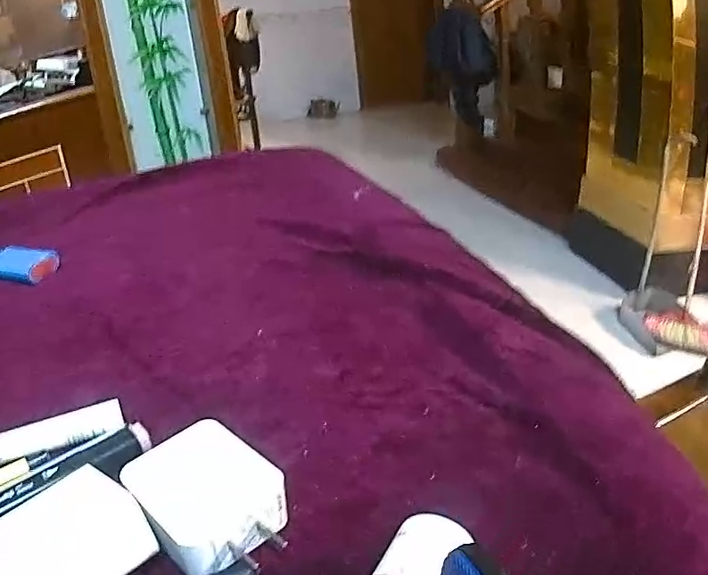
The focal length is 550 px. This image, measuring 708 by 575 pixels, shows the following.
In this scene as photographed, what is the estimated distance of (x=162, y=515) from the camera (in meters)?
0.17

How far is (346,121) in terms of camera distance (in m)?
4.37

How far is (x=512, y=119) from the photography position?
3125 mm

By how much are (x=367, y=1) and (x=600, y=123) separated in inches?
123.53

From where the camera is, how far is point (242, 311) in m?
0.34

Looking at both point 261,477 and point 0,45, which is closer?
point 261,477

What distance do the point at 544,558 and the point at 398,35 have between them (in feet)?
16.51

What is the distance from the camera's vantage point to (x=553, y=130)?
2.92 m

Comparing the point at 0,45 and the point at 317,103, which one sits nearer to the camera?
the point at 0,45

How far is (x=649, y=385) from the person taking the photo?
1.44 metres

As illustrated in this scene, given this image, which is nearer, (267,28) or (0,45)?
(0,45)

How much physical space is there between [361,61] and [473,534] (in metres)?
4.83

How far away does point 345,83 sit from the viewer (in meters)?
4.57

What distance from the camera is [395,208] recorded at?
473 mm

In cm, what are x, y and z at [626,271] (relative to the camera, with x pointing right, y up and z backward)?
(103.0, 10.1, -188.3)

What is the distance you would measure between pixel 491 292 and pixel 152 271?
0.794 ft

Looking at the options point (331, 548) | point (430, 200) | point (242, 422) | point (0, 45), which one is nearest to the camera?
point (331, 548)

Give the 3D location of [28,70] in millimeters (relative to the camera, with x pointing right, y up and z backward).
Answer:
(-696, 536, -1030)

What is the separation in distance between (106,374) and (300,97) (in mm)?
4483

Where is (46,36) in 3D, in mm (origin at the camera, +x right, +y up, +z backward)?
(-684, 651, -1084)

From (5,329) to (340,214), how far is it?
0.915 feet

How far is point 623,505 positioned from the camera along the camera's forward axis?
0.19 meters

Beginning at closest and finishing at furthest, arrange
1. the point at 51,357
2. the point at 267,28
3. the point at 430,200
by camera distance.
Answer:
1. the point at 51,357
2. the point at 430,200
3. the point at 267,28
